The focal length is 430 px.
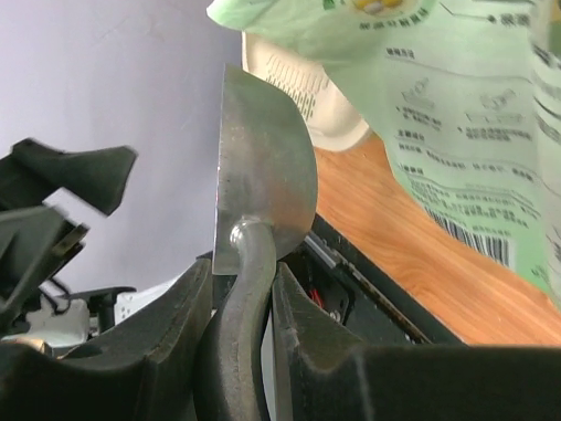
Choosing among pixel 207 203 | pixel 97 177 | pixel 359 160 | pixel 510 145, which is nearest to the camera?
pixel 510 145

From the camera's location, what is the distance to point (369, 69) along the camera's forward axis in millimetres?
252

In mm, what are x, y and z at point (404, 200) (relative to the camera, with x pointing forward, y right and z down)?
(426, 121, -10)

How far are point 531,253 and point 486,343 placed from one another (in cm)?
12.5

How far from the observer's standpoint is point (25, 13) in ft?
1.93

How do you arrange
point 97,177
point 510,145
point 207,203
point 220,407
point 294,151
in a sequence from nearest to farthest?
point 220,407, point 294,151, point 510,145, point 97,177, point 207,203

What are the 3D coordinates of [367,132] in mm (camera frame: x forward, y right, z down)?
(349, 69, -63)

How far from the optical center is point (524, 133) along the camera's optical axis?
201mm

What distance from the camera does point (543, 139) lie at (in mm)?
126

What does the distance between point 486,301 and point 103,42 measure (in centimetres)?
61.8

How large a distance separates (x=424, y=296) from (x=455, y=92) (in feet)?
0.79

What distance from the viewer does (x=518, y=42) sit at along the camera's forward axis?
16.9 cm

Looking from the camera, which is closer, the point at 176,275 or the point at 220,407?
the point at 220,407

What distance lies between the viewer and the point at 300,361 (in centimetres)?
6.5

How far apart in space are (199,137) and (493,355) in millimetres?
765

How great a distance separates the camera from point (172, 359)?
7.9 centimetres

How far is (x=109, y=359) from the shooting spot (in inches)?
2.59

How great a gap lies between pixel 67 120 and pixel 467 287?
61.7cm

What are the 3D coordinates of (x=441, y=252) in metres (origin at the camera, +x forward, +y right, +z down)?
(0.385, 0.141, 0.037)

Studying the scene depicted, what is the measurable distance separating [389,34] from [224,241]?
0.15m

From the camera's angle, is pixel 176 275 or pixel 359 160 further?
pixel 176 275

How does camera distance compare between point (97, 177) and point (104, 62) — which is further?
point (104, 62)

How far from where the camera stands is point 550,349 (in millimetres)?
35
